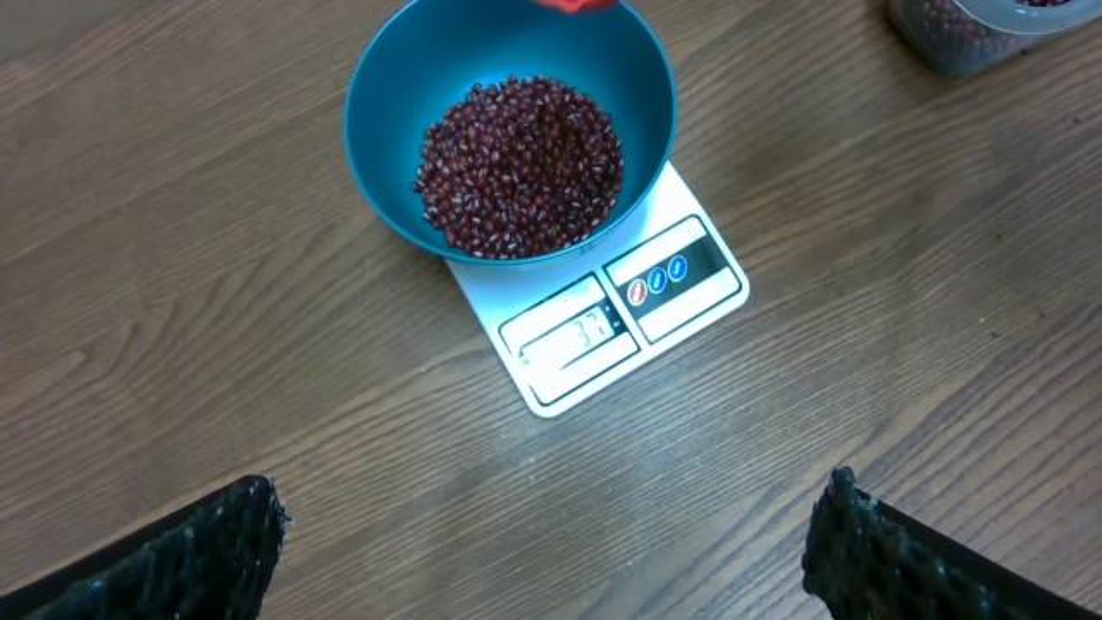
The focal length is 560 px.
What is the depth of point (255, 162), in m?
0.397
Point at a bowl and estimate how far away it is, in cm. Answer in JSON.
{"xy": [453, 43], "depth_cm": 32.6}
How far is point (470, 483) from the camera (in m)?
0.334
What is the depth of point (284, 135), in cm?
40.1
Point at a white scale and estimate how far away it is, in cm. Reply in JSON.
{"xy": [582, 316], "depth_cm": 33.5}
